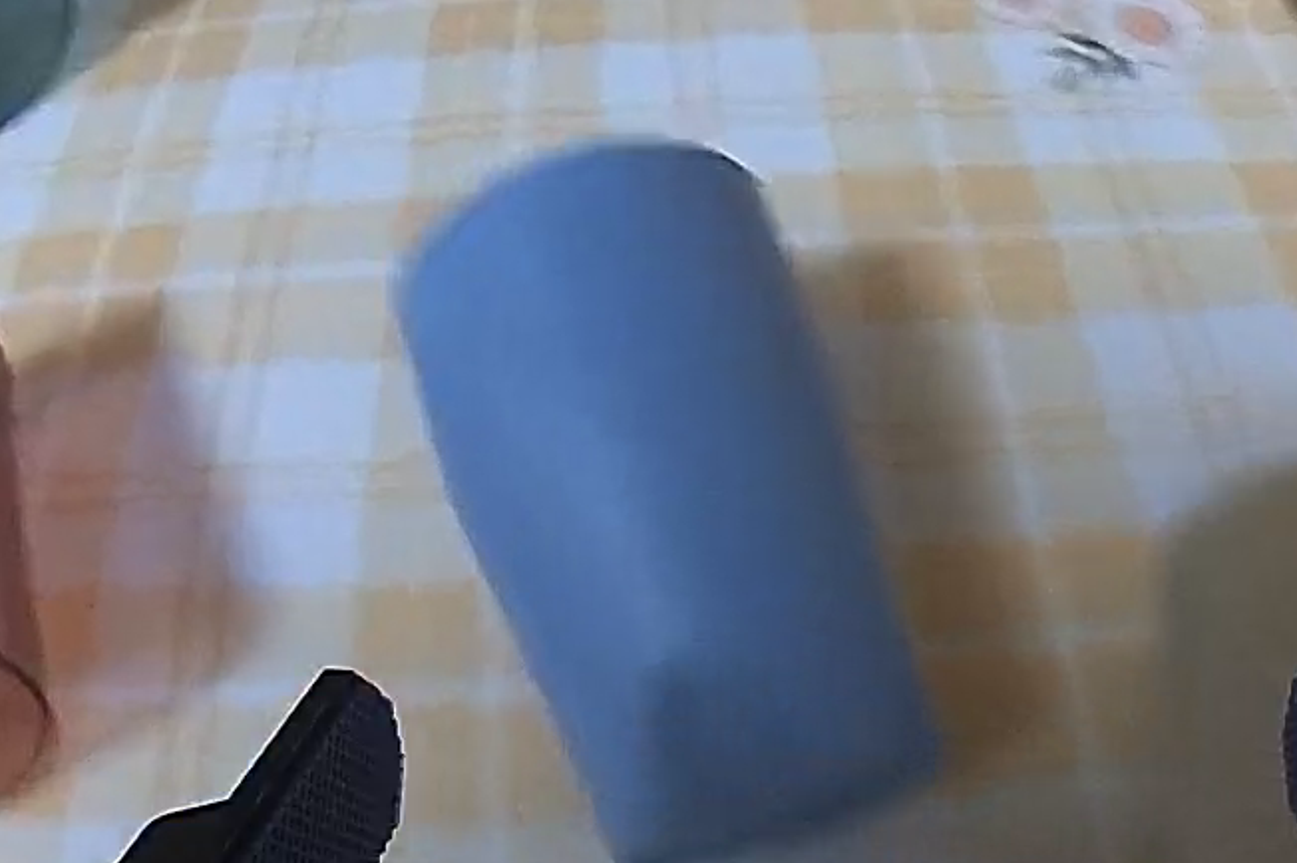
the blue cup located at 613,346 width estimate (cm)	6.3
